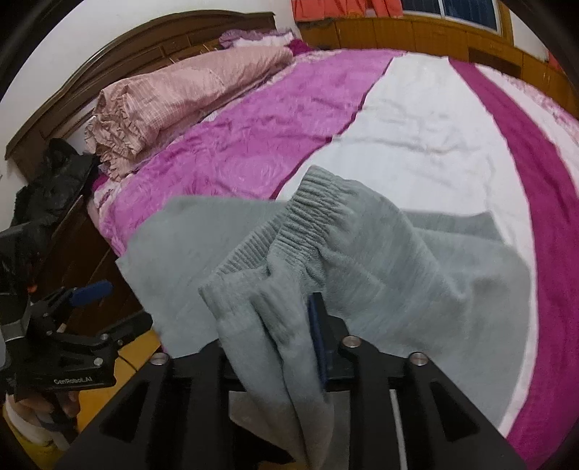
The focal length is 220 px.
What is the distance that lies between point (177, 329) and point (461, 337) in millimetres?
216

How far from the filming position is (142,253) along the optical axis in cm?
23.5

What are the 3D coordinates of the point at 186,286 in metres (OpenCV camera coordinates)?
(-0.095, 0.041, 0.186)

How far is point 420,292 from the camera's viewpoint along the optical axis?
113mm

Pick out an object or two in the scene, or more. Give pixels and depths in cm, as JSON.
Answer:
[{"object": "ribbed waistband", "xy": [308, 216], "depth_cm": 11.8}]

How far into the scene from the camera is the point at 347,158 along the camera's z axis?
25.3cm

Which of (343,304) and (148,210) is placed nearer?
(343,304)

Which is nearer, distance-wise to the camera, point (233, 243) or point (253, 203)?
point (233, 243)

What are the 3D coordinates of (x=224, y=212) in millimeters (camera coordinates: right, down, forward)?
(-69, -31, 226)

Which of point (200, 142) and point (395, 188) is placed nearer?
point (395, 188)

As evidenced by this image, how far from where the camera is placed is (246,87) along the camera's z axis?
0.652 m

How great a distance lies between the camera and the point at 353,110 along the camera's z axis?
35.8 centimetres

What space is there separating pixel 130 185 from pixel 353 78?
2.094 ft

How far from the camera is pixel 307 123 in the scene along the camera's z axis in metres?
0.362

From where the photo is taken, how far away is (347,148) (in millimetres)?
268

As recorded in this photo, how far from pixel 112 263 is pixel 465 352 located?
0.947 metres

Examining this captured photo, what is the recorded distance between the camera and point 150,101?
417mm

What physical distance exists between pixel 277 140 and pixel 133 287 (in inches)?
12.08
